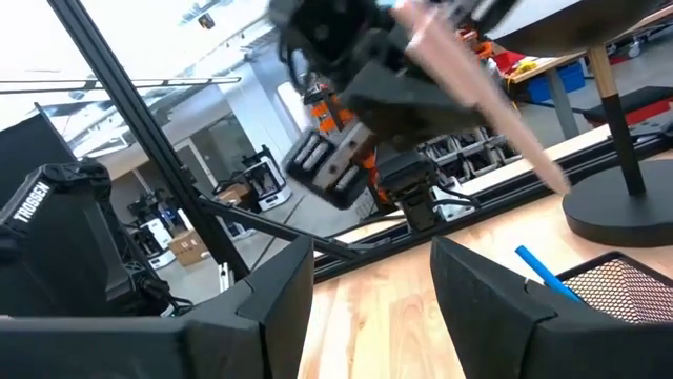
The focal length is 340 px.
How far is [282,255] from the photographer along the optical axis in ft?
0.29

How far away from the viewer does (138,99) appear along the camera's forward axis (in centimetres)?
56.6

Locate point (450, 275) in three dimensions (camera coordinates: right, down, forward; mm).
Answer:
(30, 22, 90)

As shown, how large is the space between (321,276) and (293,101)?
4.92 m

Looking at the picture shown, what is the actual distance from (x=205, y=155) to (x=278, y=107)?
1.31m

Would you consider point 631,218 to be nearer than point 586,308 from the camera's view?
No

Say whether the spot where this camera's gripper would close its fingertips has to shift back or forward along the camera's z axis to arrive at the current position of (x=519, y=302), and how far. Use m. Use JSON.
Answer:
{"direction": "back", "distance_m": 0.046}

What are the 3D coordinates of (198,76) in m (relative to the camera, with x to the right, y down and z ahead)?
(-2.010, -1.650, 4.872)

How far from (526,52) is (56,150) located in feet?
6.71

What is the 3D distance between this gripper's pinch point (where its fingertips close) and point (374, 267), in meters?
0.49

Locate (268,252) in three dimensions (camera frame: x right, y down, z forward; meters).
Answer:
(-0.737, 0.654, 3.633)

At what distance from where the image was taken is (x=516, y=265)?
1.361ft

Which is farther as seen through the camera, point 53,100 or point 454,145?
point 53,100

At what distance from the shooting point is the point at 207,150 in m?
5.09

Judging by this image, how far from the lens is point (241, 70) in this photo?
504.7 cm

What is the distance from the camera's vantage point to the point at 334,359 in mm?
420

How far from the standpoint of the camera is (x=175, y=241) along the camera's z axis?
4656 millimetres

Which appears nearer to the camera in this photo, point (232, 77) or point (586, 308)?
point (586, 308)

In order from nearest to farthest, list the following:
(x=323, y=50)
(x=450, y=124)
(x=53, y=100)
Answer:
1. (x=450, y=124)
2. (x=323, y=50)
3. (x=53, y=100)

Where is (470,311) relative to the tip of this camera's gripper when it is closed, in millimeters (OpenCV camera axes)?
(21, 10, -29)

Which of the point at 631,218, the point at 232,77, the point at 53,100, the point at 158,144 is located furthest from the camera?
the point at 232,77

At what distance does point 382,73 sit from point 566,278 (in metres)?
0.19

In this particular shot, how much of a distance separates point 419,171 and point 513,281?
1.550 feet

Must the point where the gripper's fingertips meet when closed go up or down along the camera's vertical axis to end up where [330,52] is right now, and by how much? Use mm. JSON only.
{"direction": "up", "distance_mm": 106}

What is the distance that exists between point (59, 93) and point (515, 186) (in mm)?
4851

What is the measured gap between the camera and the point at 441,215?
0.58 meters

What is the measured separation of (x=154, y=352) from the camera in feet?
0.12
